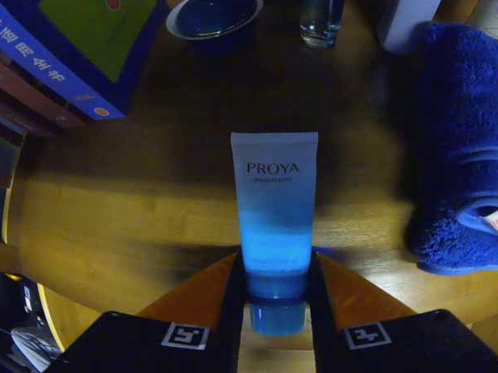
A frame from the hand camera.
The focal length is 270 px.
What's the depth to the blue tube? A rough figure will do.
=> 4 in
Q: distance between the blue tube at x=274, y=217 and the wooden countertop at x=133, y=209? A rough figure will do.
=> 4 in
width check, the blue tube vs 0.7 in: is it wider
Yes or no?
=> yes
